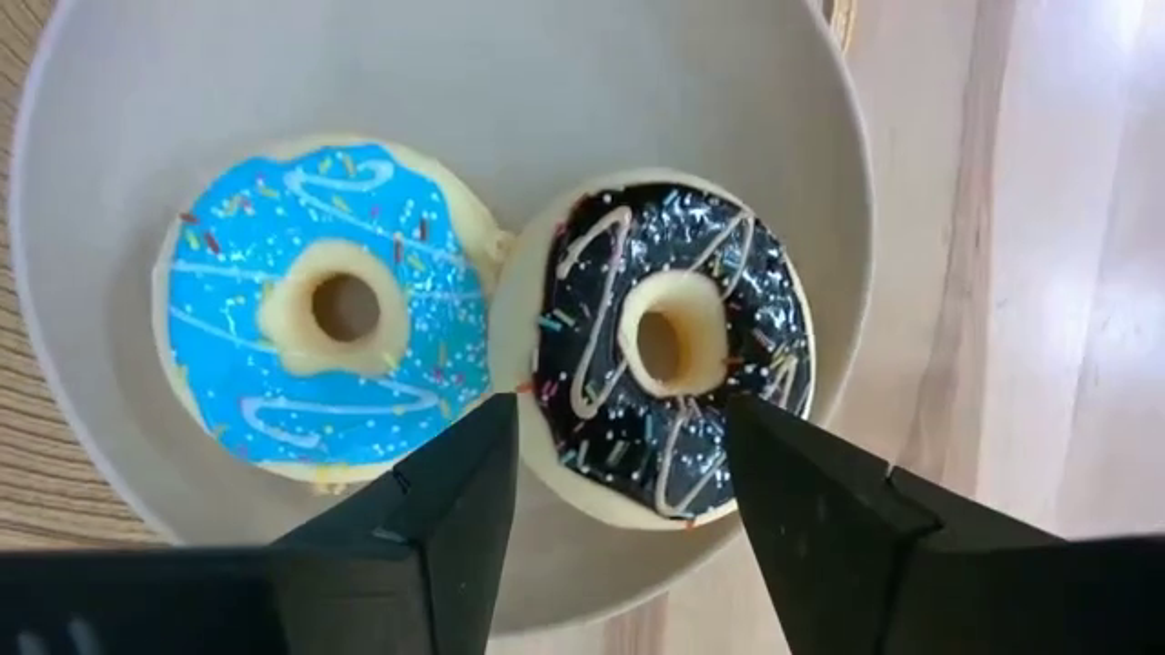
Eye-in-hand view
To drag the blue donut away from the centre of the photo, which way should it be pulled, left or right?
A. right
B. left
B

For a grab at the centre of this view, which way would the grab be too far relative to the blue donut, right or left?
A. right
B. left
A

